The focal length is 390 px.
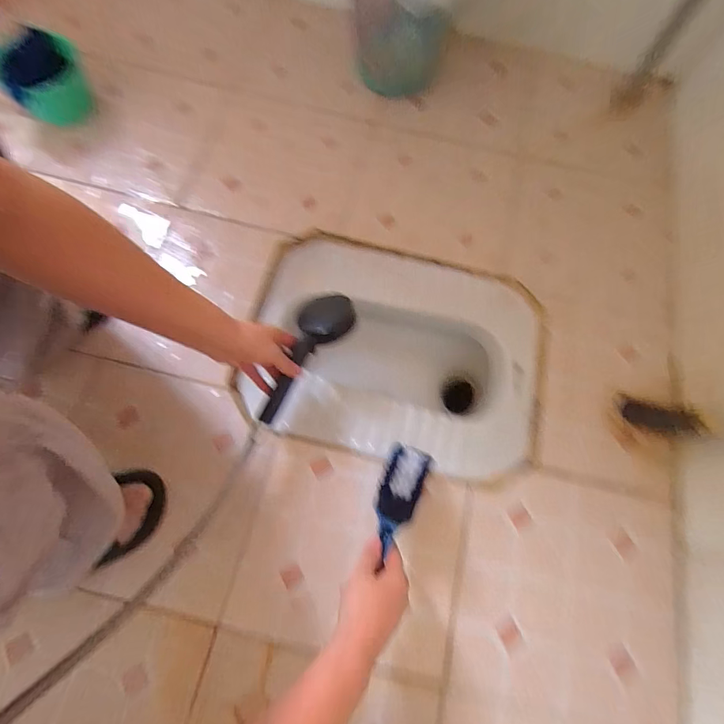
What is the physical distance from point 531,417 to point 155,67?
3.259ft

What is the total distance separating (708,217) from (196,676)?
1.080 meters

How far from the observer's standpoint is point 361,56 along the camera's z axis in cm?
83.6

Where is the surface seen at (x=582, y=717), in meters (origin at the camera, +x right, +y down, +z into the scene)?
(0.276, 0.445, 0.485)

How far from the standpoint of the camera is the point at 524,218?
0.738 meters

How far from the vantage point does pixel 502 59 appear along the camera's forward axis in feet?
2.593

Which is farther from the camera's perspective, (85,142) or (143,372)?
(85,142)

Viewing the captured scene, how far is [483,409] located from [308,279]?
0.373m

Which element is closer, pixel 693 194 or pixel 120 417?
pixel 120 417

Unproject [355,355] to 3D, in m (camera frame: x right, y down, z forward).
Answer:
(-0.011, -0.013, 0.732)

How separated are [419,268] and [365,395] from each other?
25.3 centimetres

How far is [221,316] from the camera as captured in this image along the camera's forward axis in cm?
44.0

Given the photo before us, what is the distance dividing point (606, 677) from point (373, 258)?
2.272 feet

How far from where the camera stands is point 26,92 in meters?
0.673

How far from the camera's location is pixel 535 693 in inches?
19.36

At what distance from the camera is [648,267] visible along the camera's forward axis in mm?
692

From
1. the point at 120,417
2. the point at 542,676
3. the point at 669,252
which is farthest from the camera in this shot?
the point at 669,252

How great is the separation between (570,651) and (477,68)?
3.342ft

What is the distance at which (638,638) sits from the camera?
0.511 metres

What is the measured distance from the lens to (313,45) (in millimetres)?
855

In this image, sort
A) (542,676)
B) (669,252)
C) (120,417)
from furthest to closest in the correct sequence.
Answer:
(669,252) → (120,417) → (542,676)

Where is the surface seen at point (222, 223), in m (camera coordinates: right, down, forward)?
(-0.254, -0.252, 0.704)

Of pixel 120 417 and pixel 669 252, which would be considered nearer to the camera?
pixel 120 417
